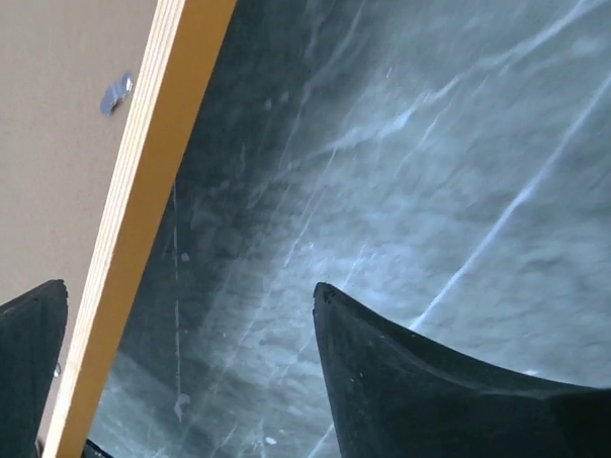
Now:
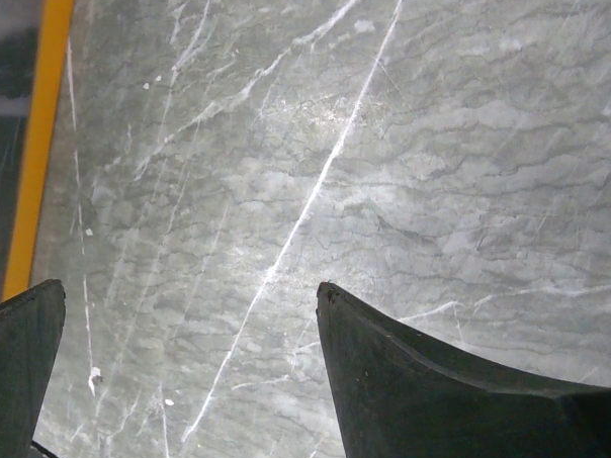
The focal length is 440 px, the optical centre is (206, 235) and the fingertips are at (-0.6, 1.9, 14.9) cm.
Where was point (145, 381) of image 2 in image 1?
[243, 416]
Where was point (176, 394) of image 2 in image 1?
[280, 434]
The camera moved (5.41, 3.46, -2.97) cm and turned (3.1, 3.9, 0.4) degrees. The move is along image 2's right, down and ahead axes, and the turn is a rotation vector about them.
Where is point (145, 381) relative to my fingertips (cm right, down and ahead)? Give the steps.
Match in image 1: (243, 416)
Lens distortion: small
Without the rotation = (243, 416) rotated by (-3.1, -3.9, -0.4) degrees = (215, 444)
Parallax in x = 215 − 145 = 70 px
Pixels from centre = 215 − 206 = 9 px
Depth = (focal length × move right − pixels from centre × move ahead) / parallax = (440 × 5.41 − 9 × (-2.97)) / 70 = (2380.4 − (-26.73)) / 70 = 2407.13 / 70 = 34.4 cm
Right of the camera = (x − centre x) × depth / focal length = (145 − 206) × 34.4 / 440 = -4.8 cm
Down from the camera = (y − centre y) × depth / focal length = (381 − 235) × 34.4 / 440 = 11.4 cm
Offset = (right, down, depth) − fingertips = (-4.8, 11.4, 34.4) − (-0.6, 1.9, 14.9) = (-4.2, 9.5, 19.5) cm
Is that point where the fingertips would close? no
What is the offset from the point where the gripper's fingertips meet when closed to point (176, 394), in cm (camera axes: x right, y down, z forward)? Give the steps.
Match in image 1: (280, 434)
Lens distortion: small
Without the rotation = (280, 434) rotated by (-3.1, -3.9, -0.4) degrees = (253, 461)
Parallax in x = 253 − 176 = 77 px
Pixels from centre = 253 − 206 = 47 px
Depth = (focal length × move right − pixels from centre × move ahead) / parallax = (440 × 5.41 − 47 × (-2.97)) / 77 = (2380.4 − (-139.59)) / 77 = 2519.99 / 77 = 32.7 cm
Right of the camera = (x − centre x) × depth / focal length = (176 − 206) × 32.7 / 440 = -2.2 cm
Down from the camera = (y − centre y) × depth / focal length = (394 − 235) × 32.7 / 440 = 11.8 cm
Offset = (right, down, depth) − fingertips = (-2.2, 11.8, 32.7) − (-0.6, 1.9, 14.9) = (-1.6, 9.9, 17.8) cm
Is that point where the fingertips would close? no
